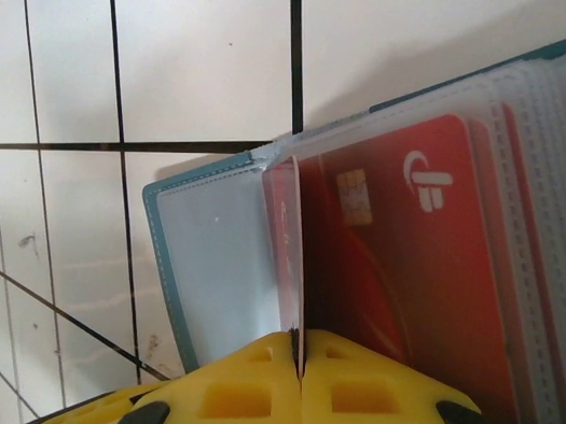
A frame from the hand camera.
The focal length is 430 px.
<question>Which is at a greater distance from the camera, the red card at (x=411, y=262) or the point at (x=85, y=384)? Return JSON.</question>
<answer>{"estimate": "point at (x=85, y=384)"}</answer>
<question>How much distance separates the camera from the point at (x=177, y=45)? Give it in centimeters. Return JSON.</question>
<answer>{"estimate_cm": 14.9}</answer>
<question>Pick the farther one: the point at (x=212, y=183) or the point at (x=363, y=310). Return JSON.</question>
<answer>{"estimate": "point at (x=212, y=183)"}</answer>
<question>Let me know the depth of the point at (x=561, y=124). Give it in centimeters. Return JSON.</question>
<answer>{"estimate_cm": 6.7}</answer>
